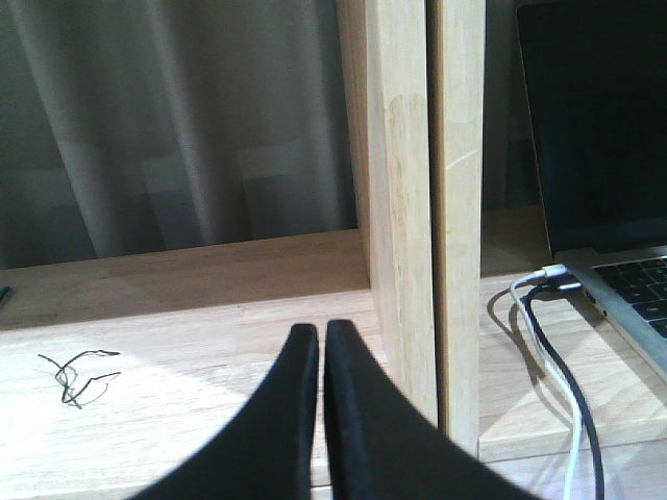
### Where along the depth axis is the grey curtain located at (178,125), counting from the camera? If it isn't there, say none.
approximately 58.8 cm

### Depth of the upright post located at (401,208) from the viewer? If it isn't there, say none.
approximately 23.0 cm

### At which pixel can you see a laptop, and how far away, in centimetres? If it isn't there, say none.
(604,136), 44.9 cm

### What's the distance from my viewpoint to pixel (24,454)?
approximately 32.3 cm

